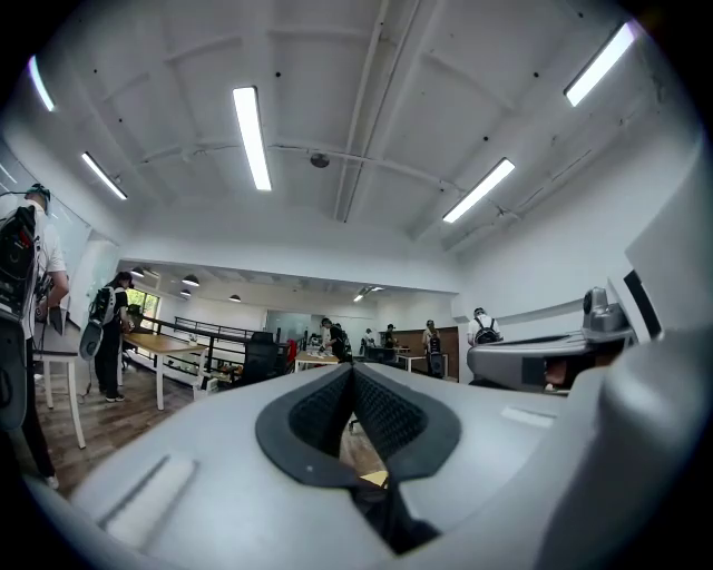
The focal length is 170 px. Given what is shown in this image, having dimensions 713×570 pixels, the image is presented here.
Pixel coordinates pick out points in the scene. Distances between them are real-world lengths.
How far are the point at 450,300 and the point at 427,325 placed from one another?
0.905 meters

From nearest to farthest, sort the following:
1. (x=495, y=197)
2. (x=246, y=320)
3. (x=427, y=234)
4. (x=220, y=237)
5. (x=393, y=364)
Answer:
(x=393, y=364) → (x=495, y=197) → (x=220, y=237) → (x=427, y=234) → (x=246, y=320)

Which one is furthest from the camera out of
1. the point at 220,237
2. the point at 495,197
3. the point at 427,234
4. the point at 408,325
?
the point at 408,325

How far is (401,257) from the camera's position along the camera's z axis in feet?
11.449

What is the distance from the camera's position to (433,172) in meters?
2.227

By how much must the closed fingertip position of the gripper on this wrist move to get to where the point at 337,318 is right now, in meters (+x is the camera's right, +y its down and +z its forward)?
(-0.509, 1.154, 5.341)

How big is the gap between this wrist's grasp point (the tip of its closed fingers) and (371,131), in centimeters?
248.7

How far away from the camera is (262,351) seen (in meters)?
2.214

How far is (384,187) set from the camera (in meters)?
2.686

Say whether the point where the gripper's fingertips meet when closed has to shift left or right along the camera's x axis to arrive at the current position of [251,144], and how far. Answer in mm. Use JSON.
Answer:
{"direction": "left", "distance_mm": 1002}

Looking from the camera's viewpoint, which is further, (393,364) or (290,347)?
(290,347)

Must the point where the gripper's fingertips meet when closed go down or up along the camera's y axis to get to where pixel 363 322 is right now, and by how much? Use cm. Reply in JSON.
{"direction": "down", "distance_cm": 131.1}

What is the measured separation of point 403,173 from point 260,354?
356.7cm

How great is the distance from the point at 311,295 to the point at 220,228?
11.126 ft

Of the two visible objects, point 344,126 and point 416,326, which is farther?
point 416,326

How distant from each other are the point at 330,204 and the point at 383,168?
130.3 cm

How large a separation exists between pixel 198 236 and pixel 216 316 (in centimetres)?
325.3

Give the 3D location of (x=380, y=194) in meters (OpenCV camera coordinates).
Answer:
(0.517, -1.618, 2.840)

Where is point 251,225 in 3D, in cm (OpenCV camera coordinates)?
(-199.4, -113.2, 294.0)

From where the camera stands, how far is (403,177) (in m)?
2.434

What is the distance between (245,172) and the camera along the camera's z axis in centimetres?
240.2

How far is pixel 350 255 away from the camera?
3229 mm

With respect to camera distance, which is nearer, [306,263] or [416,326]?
[306,263]

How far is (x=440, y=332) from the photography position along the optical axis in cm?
433.8

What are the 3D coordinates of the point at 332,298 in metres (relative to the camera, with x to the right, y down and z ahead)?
(-0.668, 0.559, 5.653)

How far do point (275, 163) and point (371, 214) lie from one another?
2.047m

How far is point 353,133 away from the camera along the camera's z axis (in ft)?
5.552
